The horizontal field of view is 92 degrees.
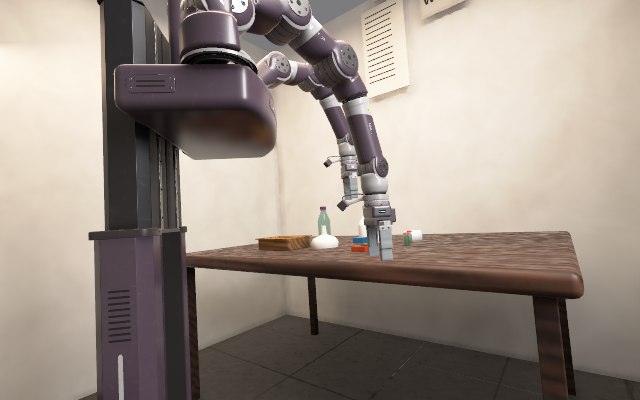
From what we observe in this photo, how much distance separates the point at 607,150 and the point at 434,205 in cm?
92.2

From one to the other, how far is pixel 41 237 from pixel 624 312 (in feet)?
9.914

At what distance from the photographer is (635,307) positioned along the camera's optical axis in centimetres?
152.4

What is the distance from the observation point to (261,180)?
2884 mm

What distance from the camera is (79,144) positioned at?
5.923 ft

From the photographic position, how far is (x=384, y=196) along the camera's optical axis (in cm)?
78.2

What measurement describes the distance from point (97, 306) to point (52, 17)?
204.2cm

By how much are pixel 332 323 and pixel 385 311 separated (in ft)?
1.748

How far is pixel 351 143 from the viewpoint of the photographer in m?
1.194

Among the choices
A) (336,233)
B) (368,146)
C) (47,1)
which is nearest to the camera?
(368,146)

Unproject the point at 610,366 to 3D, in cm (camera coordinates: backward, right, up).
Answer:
(-157.8, 148.2, -84.9)

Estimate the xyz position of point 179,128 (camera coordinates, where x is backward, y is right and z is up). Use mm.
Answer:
(-613, -278, 142)

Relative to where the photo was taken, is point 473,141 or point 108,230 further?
point 473,141

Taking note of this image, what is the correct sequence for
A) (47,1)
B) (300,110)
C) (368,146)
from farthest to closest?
(300,110) > (47,1) > (368,146)

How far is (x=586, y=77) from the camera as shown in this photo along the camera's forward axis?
5.385 feet

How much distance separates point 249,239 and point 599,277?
234.8cm

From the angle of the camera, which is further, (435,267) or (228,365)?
(228,365)

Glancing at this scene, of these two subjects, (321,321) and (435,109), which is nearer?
(435,109)

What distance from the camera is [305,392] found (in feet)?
5.309

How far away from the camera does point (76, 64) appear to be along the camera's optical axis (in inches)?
71.99

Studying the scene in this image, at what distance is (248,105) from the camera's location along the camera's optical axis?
1.740ft

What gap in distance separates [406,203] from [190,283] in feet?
4.951

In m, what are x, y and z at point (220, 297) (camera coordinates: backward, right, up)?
(-2.440, -0.785, -0.769)
